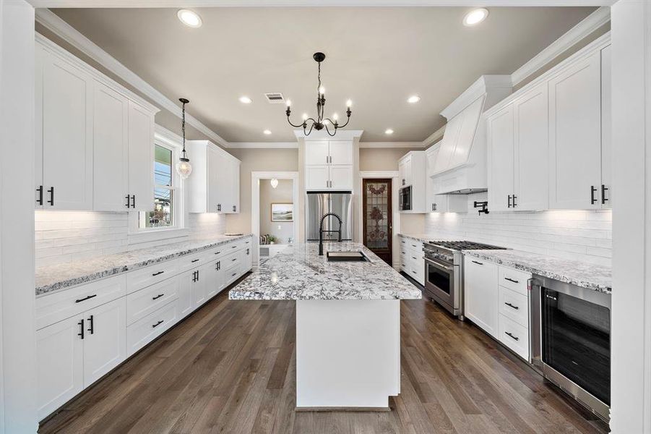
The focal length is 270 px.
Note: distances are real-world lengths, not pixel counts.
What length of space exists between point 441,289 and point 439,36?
2933mm

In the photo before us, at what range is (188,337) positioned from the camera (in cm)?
287

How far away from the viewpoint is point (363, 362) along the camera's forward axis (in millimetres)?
1716

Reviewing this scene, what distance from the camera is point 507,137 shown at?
2.80 m

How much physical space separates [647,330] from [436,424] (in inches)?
46.4

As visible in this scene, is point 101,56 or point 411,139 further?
point 411,139

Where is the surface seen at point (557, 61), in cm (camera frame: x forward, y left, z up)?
(256, -222, 148)

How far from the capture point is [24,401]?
50.0 inches

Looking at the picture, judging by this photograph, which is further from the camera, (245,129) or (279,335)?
(245,129)

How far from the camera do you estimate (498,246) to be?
3.38 meters

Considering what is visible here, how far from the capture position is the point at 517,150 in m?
2.67

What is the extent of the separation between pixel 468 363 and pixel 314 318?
1.59 metres

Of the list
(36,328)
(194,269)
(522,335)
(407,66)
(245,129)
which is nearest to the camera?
(36,328)

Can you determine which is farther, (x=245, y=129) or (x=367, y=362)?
(x=245, y=129)

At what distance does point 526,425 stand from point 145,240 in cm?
395

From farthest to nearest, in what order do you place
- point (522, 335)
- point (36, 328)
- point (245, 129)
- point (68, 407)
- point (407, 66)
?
point (245, 129)
point (407, 66)
point (522, 335)
point (68, 407)
point (36, 328)

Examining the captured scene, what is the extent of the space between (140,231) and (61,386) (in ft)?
6.06

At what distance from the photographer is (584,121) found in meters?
1.99

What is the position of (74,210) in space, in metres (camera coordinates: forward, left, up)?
(2.08, 1.96, 0.05)

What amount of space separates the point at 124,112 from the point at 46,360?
2.16m

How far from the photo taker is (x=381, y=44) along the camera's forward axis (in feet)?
8.24

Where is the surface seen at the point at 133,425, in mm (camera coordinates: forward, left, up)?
(1666, 1200, -1301)

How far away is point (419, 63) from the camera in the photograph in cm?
285
